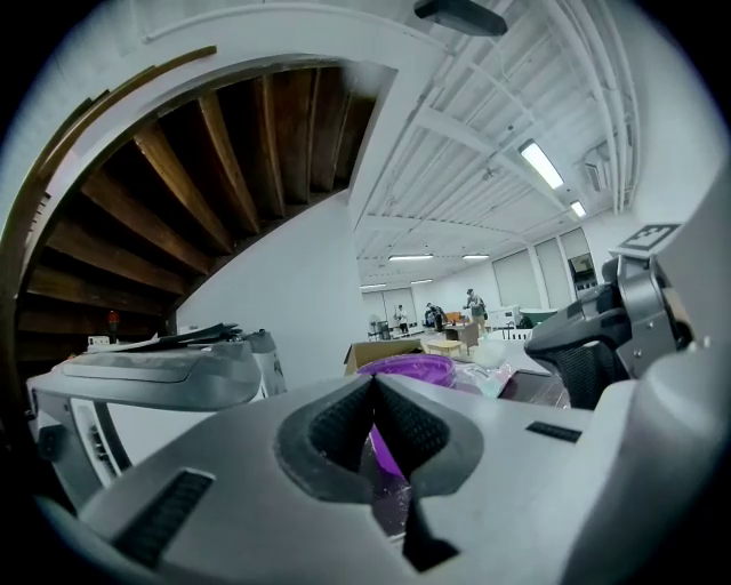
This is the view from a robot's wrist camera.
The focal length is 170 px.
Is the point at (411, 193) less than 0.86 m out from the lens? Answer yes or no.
No
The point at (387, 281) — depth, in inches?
188.1 in
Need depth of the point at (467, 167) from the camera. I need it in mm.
1644 mm
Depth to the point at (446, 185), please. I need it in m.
1.979 m
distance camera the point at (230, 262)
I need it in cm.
122.0 cm
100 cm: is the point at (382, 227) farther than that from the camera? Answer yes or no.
Yes
